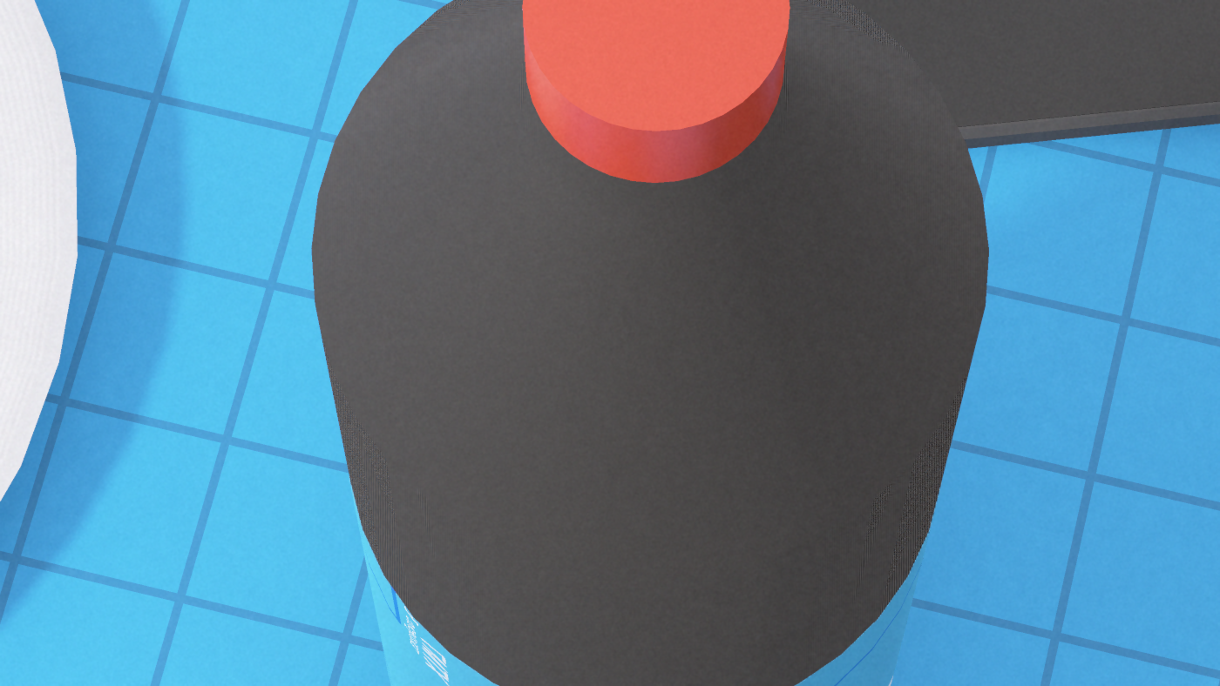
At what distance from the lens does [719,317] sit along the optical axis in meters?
0.504

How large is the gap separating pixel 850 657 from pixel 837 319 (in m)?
0.114

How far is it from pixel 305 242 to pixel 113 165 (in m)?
0.040

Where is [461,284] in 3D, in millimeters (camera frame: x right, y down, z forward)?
(-18, -7, 514)

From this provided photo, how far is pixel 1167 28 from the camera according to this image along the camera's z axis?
801 millimetres

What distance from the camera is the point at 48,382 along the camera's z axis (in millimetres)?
763

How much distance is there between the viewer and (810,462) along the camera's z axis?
52.6 cm

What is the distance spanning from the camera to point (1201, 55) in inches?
31.45

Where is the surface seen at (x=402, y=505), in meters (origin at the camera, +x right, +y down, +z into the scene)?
(-0.027, 0.021, 0.554)

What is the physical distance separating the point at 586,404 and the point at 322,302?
0.047 m

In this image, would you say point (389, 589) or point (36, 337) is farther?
point (36, 337)

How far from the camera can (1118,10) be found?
802 millimetres

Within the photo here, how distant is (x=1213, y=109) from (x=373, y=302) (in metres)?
0.304

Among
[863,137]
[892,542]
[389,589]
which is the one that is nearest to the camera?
[863,137]

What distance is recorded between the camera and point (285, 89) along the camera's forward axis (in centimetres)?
80.6

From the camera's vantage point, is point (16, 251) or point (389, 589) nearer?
point (389, 589)

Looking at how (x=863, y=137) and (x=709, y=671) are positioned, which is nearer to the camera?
(x=863, y=137)

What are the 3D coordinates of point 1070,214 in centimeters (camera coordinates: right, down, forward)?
(8.7, -2.4, 79.7)

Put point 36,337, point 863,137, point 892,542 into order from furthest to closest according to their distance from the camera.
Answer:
point 36,337 > point 892,542 > point 863,137

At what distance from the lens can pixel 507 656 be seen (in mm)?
589

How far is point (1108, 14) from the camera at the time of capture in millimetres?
802

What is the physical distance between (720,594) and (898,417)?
1.35 inches

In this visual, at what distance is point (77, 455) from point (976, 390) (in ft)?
0.550
